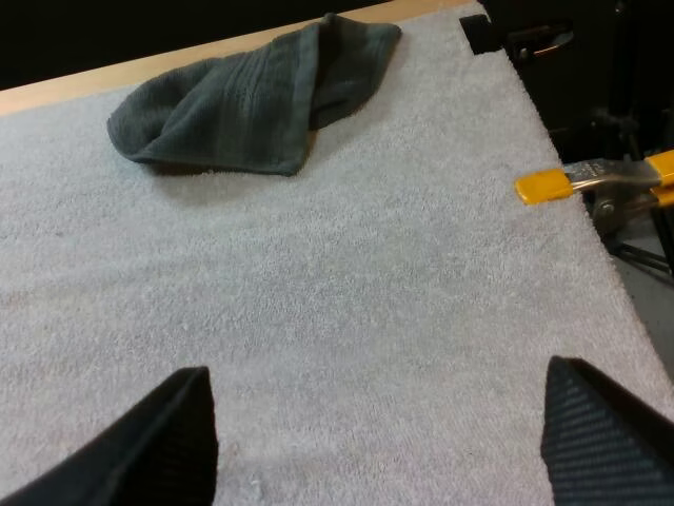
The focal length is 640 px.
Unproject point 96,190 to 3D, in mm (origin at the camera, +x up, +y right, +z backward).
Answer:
(60, -205, -533)

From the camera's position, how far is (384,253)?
0.42 meters

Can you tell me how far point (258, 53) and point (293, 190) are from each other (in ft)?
0.49

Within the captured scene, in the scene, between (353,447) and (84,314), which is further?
(84,314)

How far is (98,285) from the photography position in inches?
17.69

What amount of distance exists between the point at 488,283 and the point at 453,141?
14.6cm

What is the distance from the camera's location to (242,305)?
0.41 meters

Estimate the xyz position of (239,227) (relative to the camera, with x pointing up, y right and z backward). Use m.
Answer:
(0.026, -0.077, -0.467)

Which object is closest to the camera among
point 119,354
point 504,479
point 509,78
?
point 504,479

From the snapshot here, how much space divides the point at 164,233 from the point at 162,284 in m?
0.05

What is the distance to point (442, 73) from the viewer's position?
1.831 feet

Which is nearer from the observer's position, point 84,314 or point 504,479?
point 504,479

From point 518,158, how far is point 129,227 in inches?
11.60

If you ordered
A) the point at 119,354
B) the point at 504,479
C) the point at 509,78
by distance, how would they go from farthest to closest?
the point at 509,78, the point at 119,354, the point at 504,479

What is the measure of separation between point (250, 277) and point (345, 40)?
0.864ft

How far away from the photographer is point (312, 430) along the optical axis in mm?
342

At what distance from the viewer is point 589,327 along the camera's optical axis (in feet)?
1.17

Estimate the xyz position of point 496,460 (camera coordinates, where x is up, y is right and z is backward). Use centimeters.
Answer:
(-9.6, 7.4, -31.4)

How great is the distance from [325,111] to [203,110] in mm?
101

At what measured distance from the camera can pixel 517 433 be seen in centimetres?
32.1

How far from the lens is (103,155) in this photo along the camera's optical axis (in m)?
0.57

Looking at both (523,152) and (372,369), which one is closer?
(372,369)

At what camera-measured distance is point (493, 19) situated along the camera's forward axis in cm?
61.6
